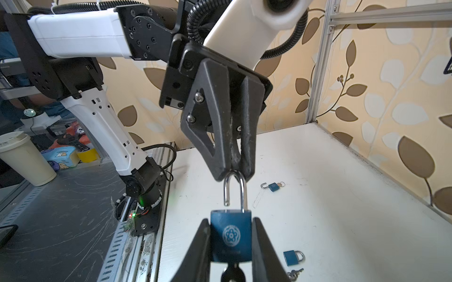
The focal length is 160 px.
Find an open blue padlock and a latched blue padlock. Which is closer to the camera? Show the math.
Open blue padlock: at (274, 186), depth ~ 50.8 cm
Latched blue padlock: at (292, 257), depth ~ 35.1 cm
Comparison: 35.1 < 50.8
Closer: latched blue padlock
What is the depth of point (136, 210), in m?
0.461
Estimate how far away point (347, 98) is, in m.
0.645
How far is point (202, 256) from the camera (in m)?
0.066
